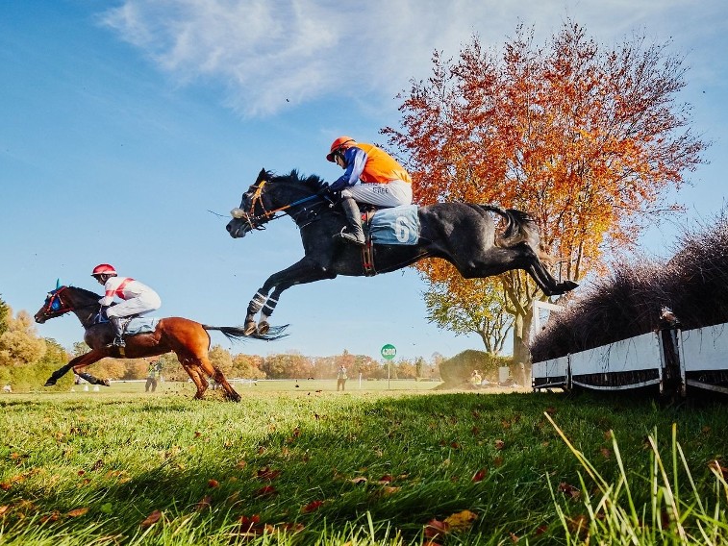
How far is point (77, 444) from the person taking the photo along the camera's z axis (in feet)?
13.8

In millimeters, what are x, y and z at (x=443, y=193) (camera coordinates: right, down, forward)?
(2668, -2648, 17470)

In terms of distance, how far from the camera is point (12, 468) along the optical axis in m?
3.25

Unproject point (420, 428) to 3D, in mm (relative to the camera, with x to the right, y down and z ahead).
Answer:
(532, 1452, 4902)

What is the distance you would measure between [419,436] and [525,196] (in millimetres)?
13641

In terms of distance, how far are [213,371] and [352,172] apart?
5.53 m

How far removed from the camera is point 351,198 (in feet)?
23.2

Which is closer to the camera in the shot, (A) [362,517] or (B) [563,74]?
(A) [362,517]

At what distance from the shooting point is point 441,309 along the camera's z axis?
33.1 metres

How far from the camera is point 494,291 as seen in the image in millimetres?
27461

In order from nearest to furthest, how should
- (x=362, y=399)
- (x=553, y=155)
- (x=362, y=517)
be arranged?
(x=362, y=517), (x=362, y=399), (x=553, y=155)

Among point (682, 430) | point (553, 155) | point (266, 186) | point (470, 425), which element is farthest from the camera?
point (553, 155)

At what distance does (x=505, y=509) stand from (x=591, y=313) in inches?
241

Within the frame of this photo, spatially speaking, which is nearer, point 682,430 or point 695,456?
point 695,456

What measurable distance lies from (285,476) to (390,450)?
3.31ft

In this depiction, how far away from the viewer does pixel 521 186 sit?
1638 centimetres

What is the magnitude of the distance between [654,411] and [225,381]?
7.61 meters

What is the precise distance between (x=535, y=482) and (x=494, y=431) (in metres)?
2.26

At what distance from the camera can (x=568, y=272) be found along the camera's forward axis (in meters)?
16.8

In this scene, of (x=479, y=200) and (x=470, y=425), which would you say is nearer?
(x=470, y=425)

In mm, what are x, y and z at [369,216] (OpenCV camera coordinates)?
(80, -760, 7090)

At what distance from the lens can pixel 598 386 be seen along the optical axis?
7.42 meters

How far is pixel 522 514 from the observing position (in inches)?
85.1
